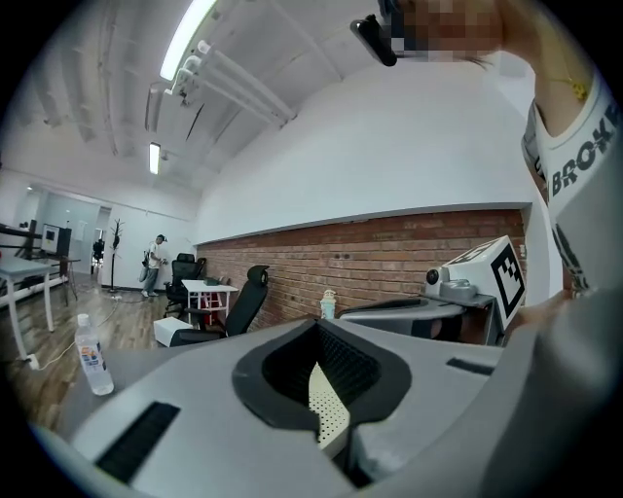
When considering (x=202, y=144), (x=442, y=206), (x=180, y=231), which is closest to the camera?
(x=442, y=206)

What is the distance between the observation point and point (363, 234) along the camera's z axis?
918mm

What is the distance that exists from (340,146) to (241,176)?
5.323ft

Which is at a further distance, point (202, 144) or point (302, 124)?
point (202, 144)

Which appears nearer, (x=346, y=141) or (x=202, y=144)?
(x=346, y=141)

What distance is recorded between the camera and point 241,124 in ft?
5.853

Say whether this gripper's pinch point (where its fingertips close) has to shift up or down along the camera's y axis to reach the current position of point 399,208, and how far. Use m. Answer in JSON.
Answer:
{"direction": "up", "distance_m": 0.252}

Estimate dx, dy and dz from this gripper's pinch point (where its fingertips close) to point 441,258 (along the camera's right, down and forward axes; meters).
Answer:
(0.671, 0.005, 0.523)

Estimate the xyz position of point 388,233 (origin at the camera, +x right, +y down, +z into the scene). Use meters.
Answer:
(0.454, -0.080, 0.823)

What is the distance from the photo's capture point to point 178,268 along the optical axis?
2.183 m

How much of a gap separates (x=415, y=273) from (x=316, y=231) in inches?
29.09

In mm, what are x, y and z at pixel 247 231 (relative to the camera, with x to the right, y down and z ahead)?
(-715, -179, 1539)

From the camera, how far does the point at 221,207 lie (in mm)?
2264

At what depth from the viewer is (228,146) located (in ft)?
7.234

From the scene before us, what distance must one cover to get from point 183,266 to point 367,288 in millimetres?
3177

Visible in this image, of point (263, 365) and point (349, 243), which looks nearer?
point (263, 365)

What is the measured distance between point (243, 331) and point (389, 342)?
1.142 m

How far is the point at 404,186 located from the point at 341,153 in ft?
1.734

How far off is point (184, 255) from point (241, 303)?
89.14 inches

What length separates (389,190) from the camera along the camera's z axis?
28.41 inches

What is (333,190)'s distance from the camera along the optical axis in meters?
0.942

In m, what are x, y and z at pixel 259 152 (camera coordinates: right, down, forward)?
(-0.732, -1.307, 1.753)

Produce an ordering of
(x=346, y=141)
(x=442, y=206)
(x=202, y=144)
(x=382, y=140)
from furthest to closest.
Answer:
(x=202, y=144), (x=346, y=141), (x=382, y=140), (x=442, y=206)

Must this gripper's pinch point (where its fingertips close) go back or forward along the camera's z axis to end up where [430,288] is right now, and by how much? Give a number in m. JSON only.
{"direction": "forward", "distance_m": 0.027}

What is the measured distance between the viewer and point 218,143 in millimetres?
2113

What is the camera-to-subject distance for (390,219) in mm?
825

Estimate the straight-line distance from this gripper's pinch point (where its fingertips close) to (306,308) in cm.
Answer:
108.0
